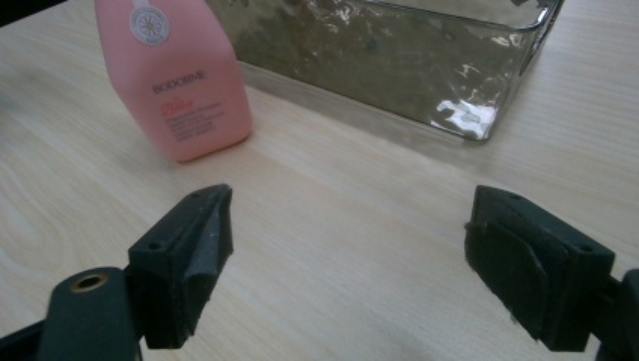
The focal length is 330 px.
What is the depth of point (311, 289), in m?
0.162
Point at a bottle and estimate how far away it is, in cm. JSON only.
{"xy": [168, 48], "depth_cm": 16.9}
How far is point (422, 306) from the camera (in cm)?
15.2
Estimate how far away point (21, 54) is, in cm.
36.3
